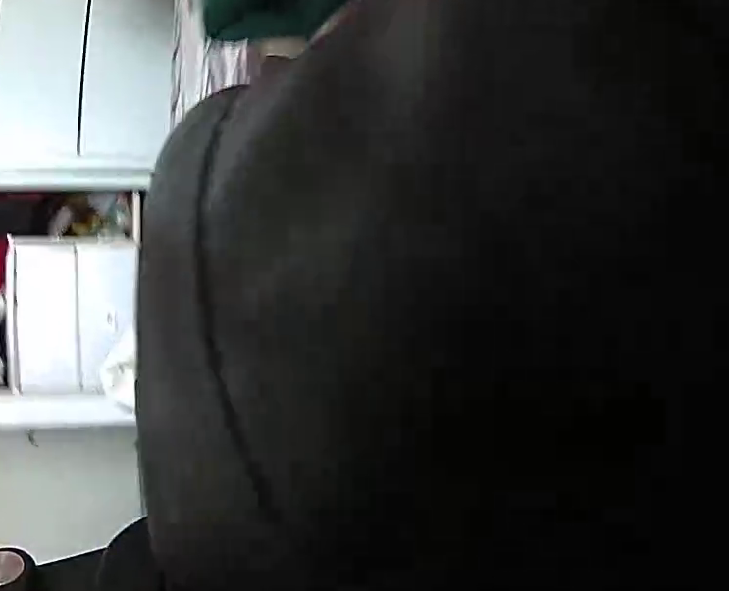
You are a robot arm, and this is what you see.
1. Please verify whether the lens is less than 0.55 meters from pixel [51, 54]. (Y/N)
N
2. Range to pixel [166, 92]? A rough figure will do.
120 centimeters
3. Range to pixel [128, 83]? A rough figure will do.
117 centimeters
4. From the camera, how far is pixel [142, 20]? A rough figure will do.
120 centimeters
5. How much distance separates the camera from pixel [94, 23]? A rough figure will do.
115 centimeters
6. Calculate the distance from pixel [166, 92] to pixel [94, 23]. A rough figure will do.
25 centimeters
